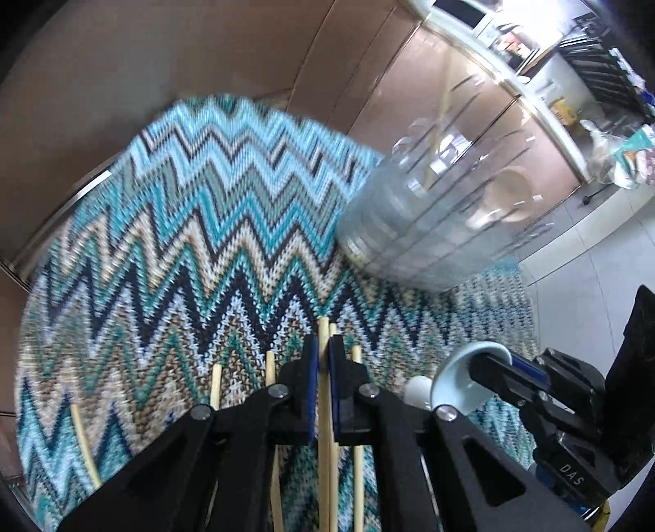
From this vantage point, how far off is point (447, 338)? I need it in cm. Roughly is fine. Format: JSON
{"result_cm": 22}

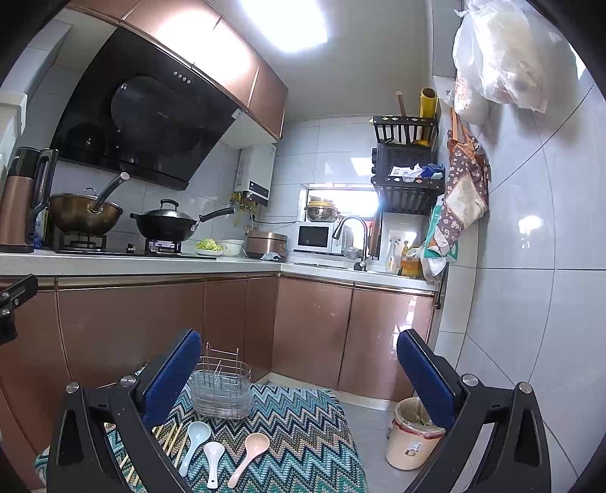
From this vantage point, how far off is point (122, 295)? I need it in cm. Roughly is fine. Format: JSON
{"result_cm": 52}

